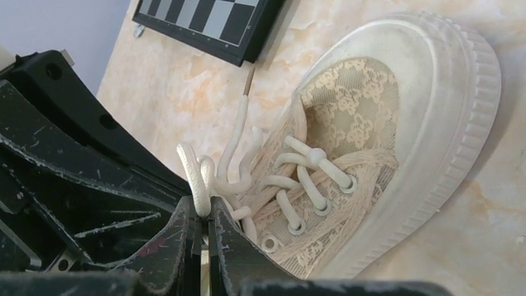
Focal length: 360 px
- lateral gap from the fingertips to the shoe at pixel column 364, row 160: right by 72 millimeters
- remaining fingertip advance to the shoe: 22 millimeters
